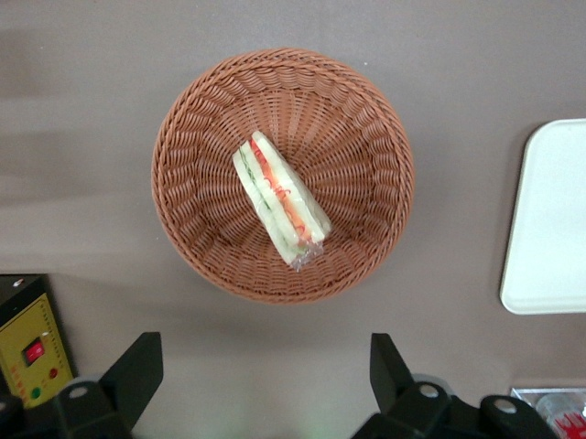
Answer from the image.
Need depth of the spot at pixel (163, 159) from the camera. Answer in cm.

38.4 centimetres

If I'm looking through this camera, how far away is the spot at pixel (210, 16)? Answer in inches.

15.1 inches

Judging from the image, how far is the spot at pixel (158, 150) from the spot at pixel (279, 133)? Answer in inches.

5.3 inches

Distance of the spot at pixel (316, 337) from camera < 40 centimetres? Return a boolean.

False

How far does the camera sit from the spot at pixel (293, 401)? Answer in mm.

581 millimetres

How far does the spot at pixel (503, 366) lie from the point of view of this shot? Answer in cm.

54.6 centimetres

